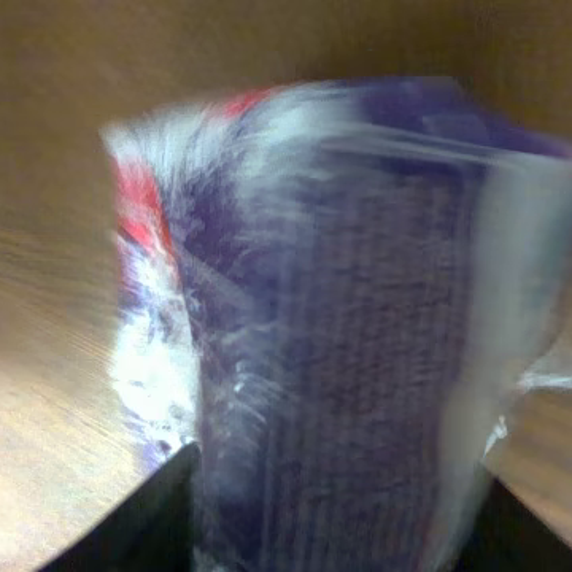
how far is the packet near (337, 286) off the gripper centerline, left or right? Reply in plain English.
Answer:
0.4 centimeters right, approximately.
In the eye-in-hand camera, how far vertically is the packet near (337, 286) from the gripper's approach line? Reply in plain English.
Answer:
Estimate: 3.6 centimeters up.
